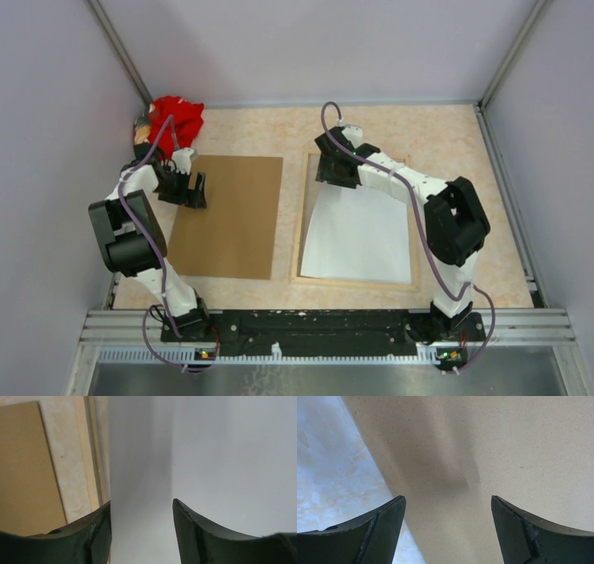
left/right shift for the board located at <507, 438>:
64 mm right.
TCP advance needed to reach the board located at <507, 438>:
59 mm.
